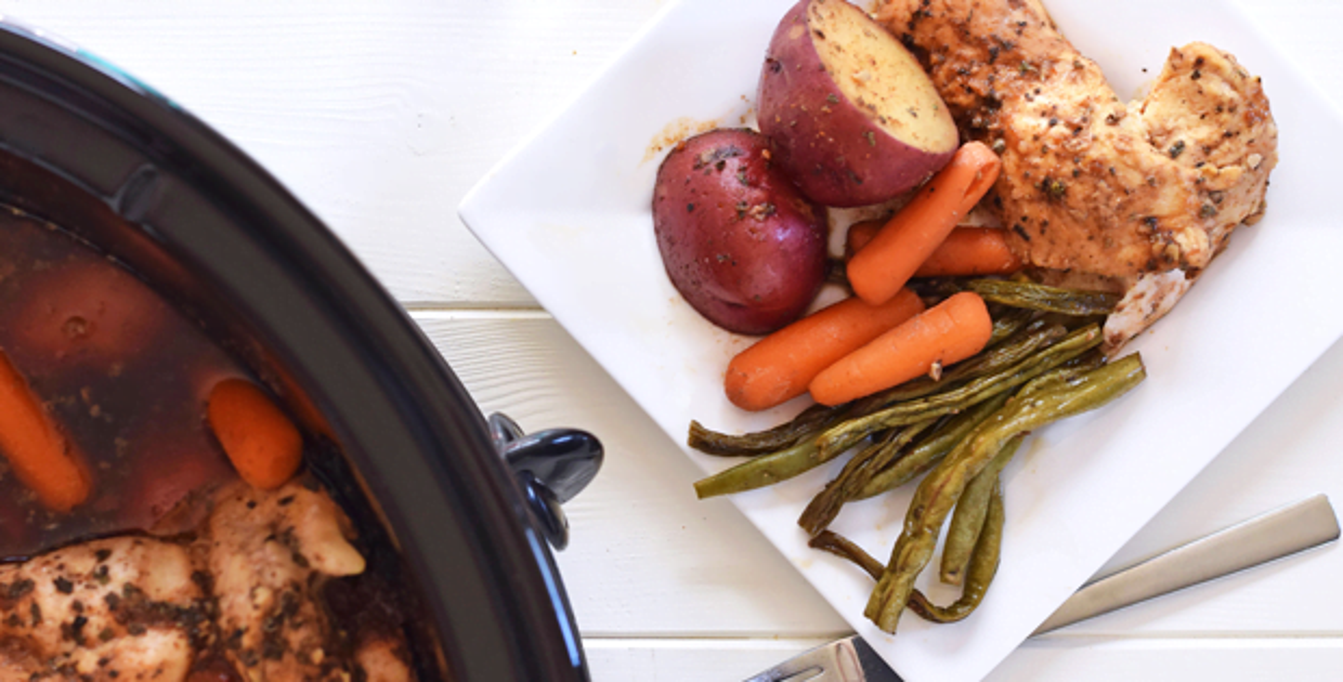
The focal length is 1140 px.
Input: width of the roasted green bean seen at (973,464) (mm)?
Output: Approx. 8 mm.
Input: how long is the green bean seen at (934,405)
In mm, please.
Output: Approx. 112 mm.
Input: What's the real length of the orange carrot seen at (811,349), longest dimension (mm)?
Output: Approx. 56 mm.
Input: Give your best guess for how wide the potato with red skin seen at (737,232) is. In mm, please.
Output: Approx. 40 mm.
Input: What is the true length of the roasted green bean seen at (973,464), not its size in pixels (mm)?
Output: Approx. 96 mm.
